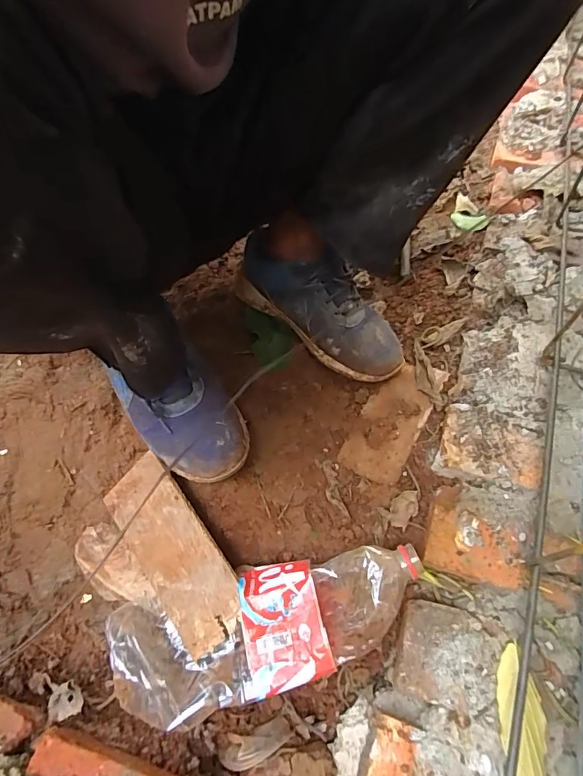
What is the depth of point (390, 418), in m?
0.530
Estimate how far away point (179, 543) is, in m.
0.438
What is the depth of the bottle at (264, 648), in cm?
39.0
